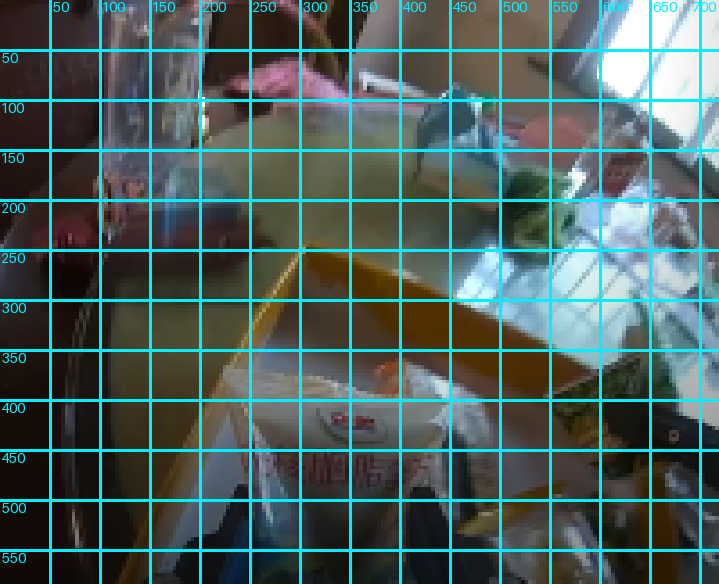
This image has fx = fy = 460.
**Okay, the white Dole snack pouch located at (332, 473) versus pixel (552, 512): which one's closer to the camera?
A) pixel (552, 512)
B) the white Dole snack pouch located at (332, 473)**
B

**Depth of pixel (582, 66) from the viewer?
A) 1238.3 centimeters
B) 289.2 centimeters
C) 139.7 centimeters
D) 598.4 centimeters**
C

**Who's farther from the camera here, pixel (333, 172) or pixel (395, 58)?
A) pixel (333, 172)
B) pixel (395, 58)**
B

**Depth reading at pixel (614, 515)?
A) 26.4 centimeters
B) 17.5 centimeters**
B

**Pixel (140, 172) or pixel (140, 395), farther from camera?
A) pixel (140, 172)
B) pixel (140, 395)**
A

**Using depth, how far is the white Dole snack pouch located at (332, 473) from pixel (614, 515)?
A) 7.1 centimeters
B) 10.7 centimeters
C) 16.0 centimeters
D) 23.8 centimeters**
C

